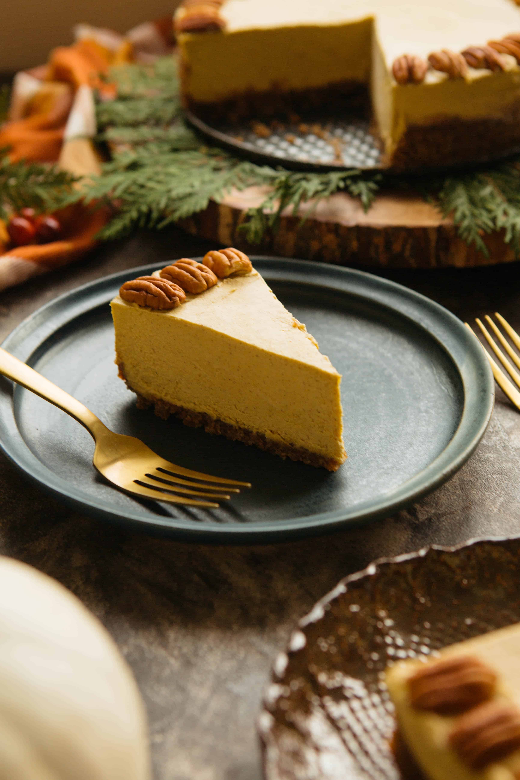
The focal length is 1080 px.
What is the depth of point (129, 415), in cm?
49.0
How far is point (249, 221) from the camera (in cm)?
58.3
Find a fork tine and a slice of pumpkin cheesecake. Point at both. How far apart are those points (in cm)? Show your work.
Fork tine: pixel (199, 475), depth ≈ 44.4 cm
Slice of pumpkin cheesecake: pixel (228, 359), depth ≈ 47.1 cm
Gap across the image ≈ 5.0 cm
Depth gap = 47.1 - 44.4 = 2.7 cm
Distance = √(gap across the image² + depth gap²) = √(5.0² + 2.7²) = 5.7 cm
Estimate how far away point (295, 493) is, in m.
0.444
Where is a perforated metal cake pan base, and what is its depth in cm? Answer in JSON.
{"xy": [298, 142], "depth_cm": 67.2}
